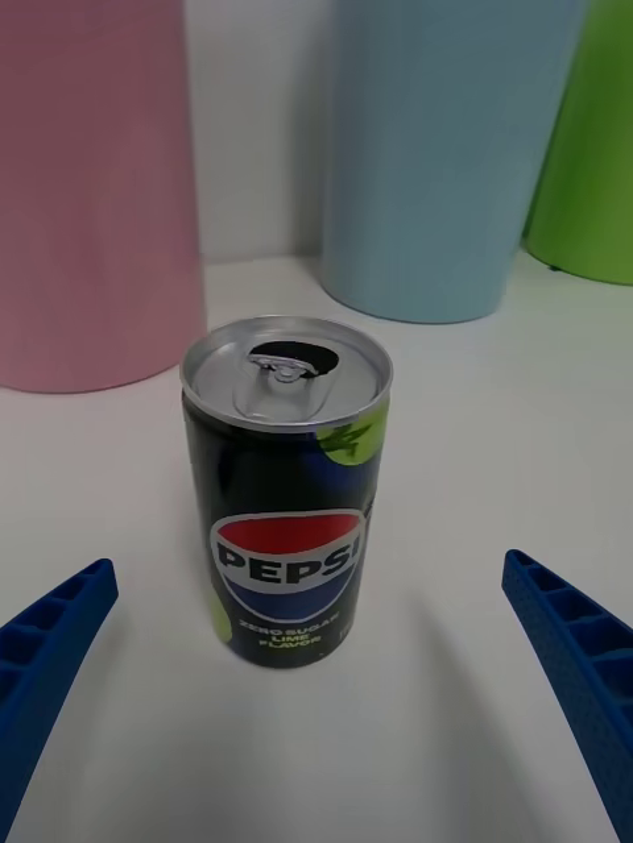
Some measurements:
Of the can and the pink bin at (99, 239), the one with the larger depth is the pink bin.
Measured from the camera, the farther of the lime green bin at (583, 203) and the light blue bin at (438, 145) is the lime green bin.
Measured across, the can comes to 47 millimeters.
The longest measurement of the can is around 108 millimeters.
